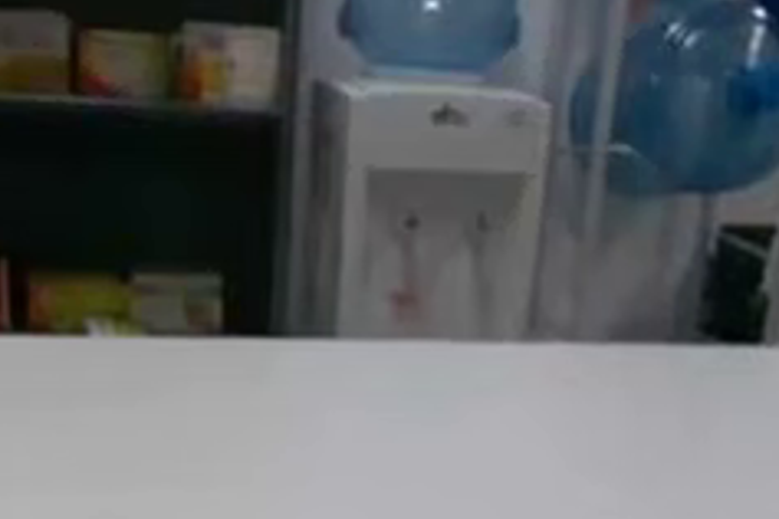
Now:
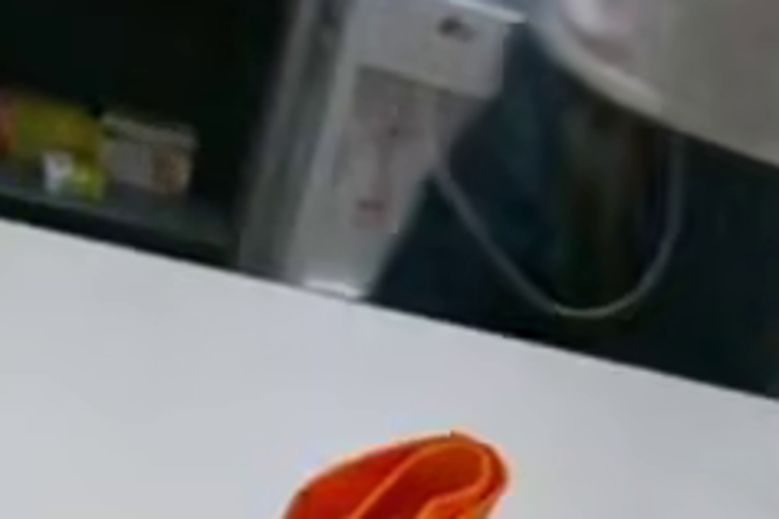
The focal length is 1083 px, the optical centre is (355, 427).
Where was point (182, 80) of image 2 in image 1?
[197, 227]
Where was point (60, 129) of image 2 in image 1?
[94, 298]
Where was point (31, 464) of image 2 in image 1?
[225, 514]
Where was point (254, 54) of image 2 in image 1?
[260, 187]
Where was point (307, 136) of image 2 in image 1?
[329, 247]
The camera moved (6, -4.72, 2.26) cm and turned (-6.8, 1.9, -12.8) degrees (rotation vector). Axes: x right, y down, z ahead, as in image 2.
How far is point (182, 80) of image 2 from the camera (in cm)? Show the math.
Match in image 1: (197, 227)
Lens distortion: small
Without the rotation = (197, 227) rotated by (6.8, -1.9, 12.8) degrees = (220, 54)
Disparity in x = 220 - 182 = 38 px
Pixels from centre = 220 - 355 = -135 px
Depth = (focal length * move right - pixels from centre * move ahead) / disparity = (1083 * 6 - (-135) * 2.26) / 38 = (6498 - (-305.1)) / 38 = 6803.1 / 38 = 179.0 cm
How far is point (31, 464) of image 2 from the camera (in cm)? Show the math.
Match in image 1: (225, 514)
Lens distortion: small
Without the rotation = (225, 514) rotated by (6.8, -1.9, 12.8) degrees = (187, 351)
Disparity in x = 187 - 31 = 156 px
Pixels from centre = 187 - 355 = -168 px
Depth = (focal length * move right - pixels from centre * move ahead) / disparity = (1083 * 6 - (-168) * 2.26) / 156 = (6498 - (-379.68)) / 156 = 6877.68 / 156 = 44.1 cm
